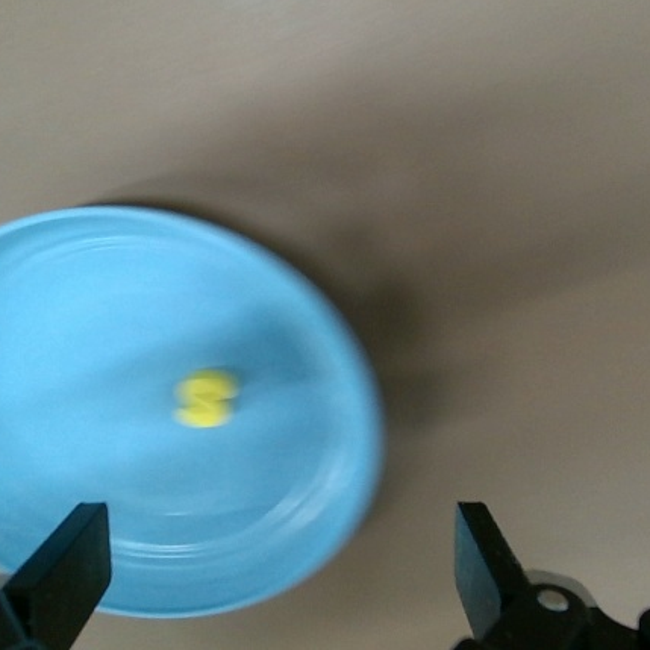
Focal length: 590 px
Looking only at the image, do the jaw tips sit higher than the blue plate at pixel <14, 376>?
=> No.
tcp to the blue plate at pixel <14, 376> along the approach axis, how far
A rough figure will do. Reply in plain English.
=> Estimated 9 centimeters.
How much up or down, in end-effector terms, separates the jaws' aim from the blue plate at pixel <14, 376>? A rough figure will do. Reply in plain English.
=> Offset is 2 centimeters up.
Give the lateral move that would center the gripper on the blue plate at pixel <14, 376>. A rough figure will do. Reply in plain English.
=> It's 12 centimeters to the left.
